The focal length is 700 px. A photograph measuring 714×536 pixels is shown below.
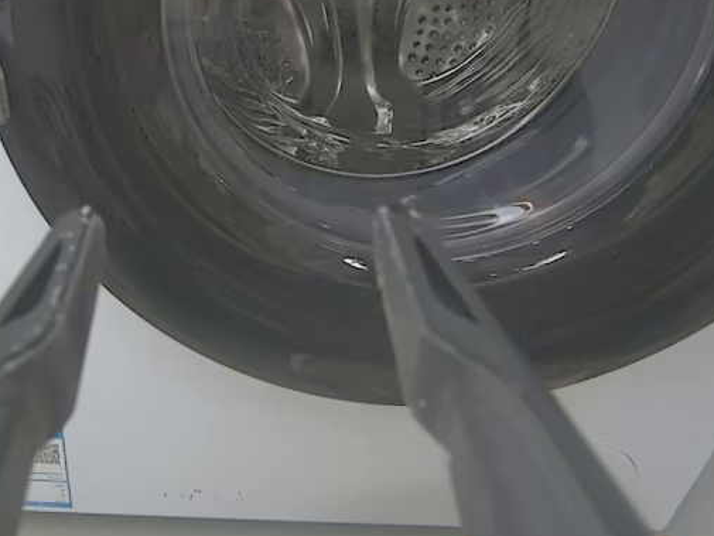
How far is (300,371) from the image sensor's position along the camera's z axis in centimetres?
48.9

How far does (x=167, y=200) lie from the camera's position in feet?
1.36

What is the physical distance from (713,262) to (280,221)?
0.26 metres

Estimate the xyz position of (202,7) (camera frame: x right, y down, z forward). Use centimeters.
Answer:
(-8.9, -15.2, 38.4)

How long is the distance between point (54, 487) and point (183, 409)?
0.537 feet

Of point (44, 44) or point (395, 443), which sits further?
point (395, 443)

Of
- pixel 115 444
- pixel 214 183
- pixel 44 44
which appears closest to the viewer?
pixel 44 44

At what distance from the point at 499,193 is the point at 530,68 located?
0.08 metres

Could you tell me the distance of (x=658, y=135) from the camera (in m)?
0.43

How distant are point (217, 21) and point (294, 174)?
11.4cm

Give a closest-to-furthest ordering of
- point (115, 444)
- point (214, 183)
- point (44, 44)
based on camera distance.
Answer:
point (44, 44)
point (214, 183)
point (115, 444)

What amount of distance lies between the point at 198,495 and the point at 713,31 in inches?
21.15

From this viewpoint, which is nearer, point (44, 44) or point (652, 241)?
point (44, 44)

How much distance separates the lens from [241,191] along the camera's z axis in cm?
43.6

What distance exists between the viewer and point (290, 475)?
63.5 centimetres

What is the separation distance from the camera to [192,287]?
1.460 feet

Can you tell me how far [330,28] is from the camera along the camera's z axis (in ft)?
1.42

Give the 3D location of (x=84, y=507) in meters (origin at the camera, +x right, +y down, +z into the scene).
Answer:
(-0.253, 0.222, 0.644)

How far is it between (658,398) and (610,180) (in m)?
0.24

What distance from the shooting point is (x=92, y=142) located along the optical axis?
0.38m

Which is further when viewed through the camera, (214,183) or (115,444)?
(115,444)

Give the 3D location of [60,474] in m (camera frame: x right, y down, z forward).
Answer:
(-0.260, 0.182, 0.604)

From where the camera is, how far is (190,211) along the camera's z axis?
0.42 meters
